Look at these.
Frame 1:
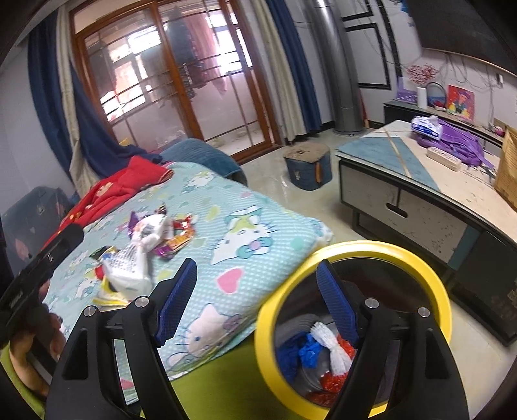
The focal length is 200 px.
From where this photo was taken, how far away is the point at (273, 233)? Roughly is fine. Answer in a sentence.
The distance between the camera and the point at (273, 233) comes out to 29 cm.
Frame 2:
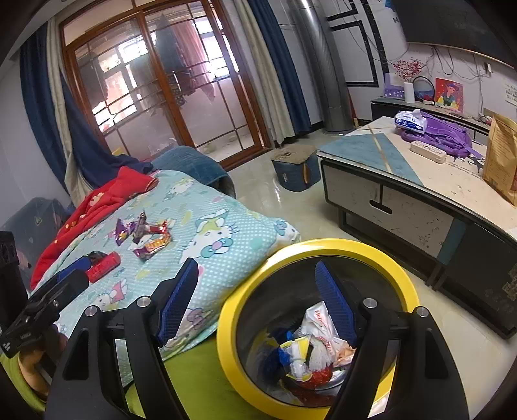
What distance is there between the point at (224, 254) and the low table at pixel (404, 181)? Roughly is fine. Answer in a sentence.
The segment joining the point at (224, 254) and the low table at pixel (404, 181) has a length of 57 cm.
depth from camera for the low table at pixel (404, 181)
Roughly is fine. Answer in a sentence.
The low table at pixel (404, 181) has a depth from the camera of 48 cm.
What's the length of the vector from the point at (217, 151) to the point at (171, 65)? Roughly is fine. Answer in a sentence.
distance from the point at (217, 151) to the point at (171, 65) is roughly 111 cm
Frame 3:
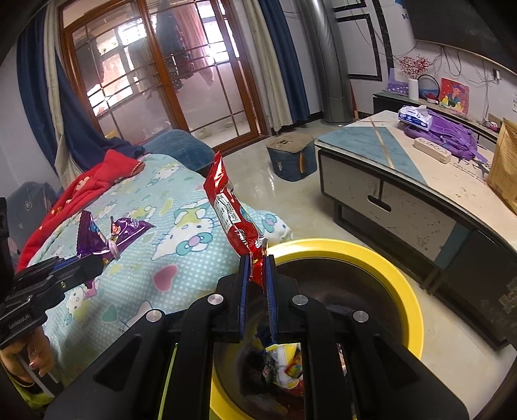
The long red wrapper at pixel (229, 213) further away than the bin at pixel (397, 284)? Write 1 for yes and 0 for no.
0
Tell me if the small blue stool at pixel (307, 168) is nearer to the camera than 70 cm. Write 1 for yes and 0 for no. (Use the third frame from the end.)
0
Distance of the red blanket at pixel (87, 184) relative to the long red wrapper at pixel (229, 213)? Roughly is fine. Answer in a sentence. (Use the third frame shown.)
Going straight from the long red wrapper at pixel (229, 213) to the red blanket at pixel (87, 184) covers 73 cm.
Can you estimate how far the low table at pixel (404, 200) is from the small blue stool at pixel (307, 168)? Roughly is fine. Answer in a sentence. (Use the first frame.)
Measured point to point, the small blue stool at pixel (307, 168) and the low table at pixel (404, 200) are 75 cm apart.
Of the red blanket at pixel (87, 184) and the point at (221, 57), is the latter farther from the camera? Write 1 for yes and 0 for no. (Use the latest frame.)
1
